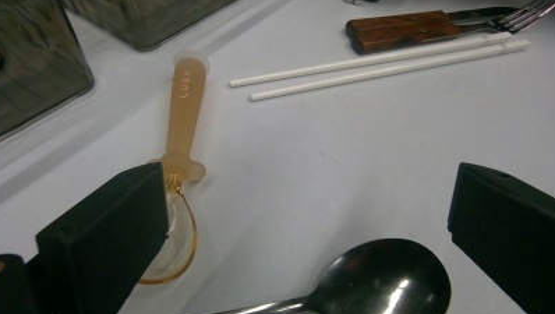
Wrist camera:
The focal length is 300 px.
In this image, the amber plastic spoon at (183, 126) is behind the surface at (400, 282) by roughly 41 mm.
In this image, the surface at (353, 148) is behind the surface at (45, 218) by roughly 40 mm.
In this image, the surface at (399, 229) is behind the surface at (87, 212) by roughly 82 mm.
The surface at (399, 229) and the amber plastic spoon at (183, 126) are 118 mm apart.
